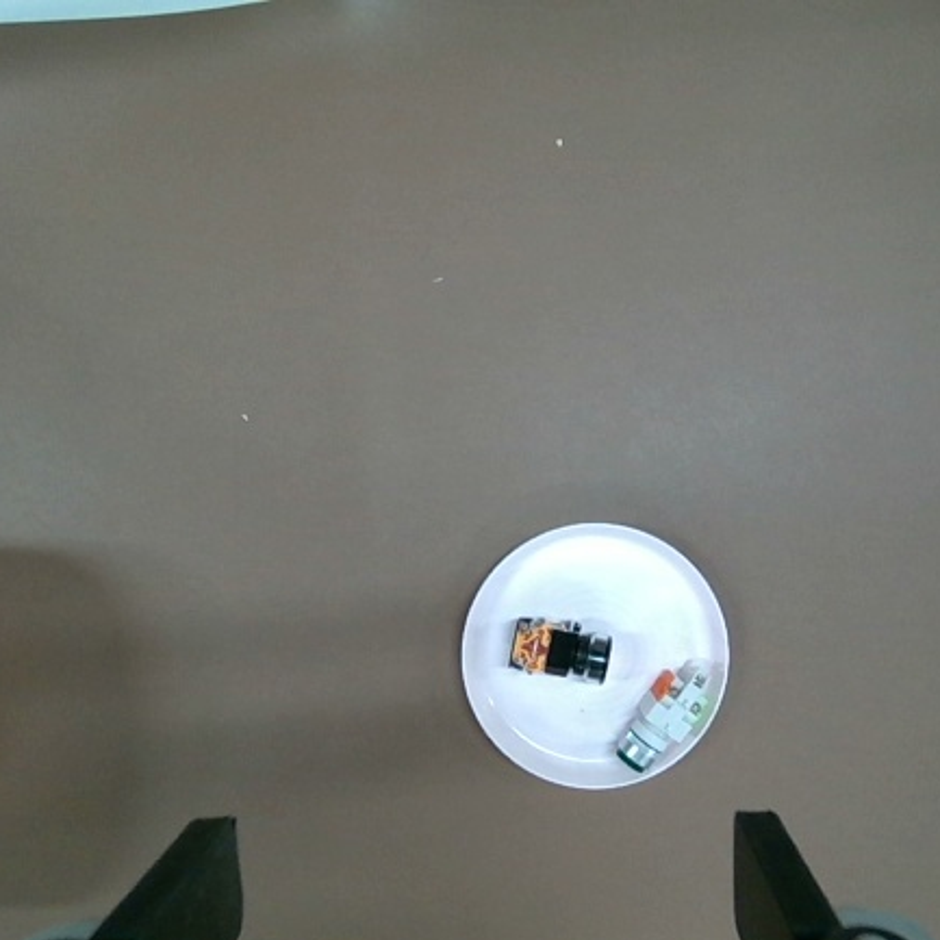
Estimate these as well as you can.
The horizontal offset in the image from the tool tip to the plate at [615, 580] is 67 mm to the right.
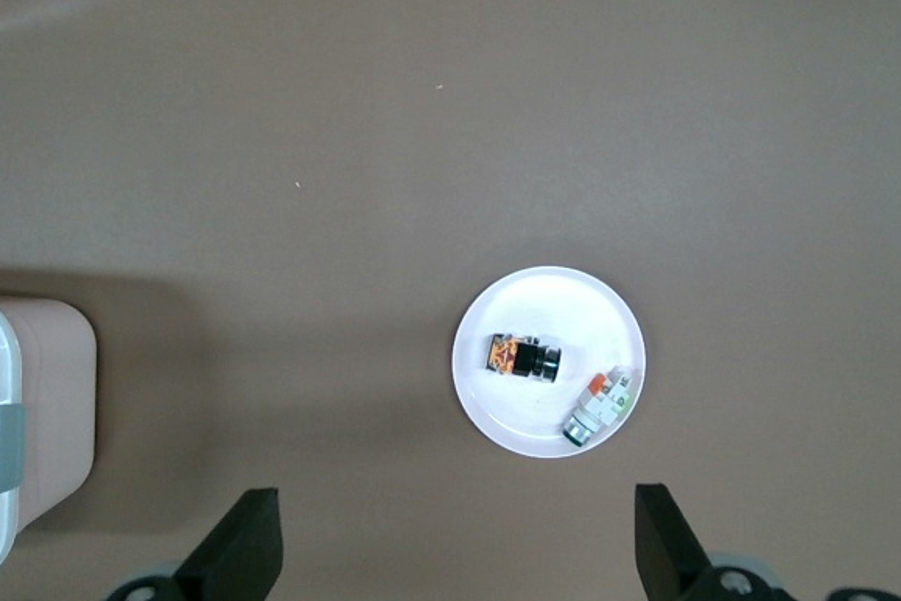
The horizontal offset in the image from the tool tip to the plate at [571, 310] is 87 mm to the right.
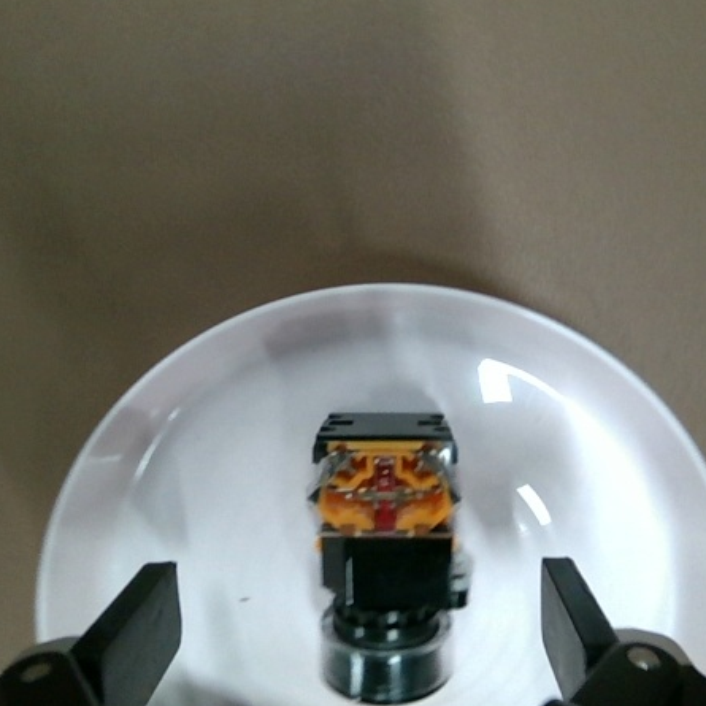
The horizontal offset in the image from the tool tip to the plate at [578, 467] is 60 mm to the right.
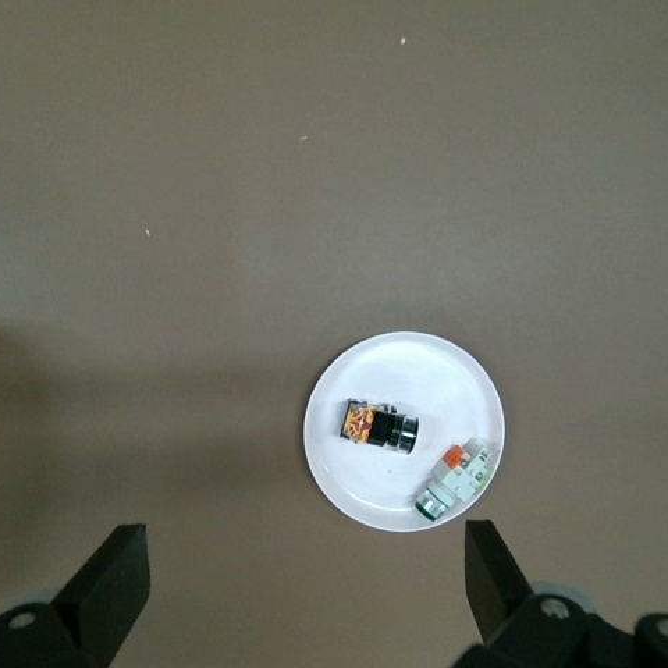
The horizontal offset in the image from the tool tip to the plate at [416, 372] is 84 mm to the right.
